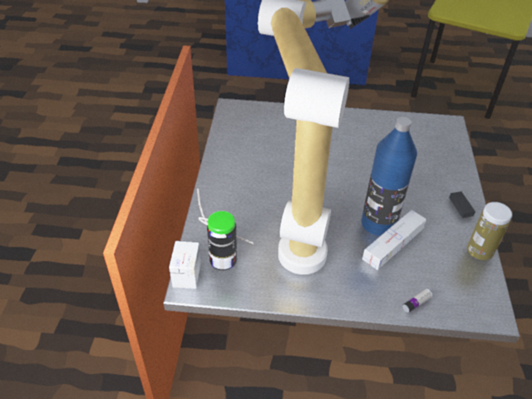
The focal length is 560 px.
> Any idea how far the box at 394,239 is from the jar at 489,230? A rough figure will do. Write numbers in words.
twenty centimetres
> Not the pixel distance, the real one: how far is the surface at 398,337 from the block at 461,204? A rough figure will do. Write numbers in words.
sixty-eight centimetres
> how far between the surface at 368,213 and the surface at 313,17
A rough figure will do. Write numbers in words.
forty-seven centimetres
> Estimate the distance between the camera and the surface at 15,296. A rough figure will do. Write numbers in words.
one hundred ninety-eight centimetres
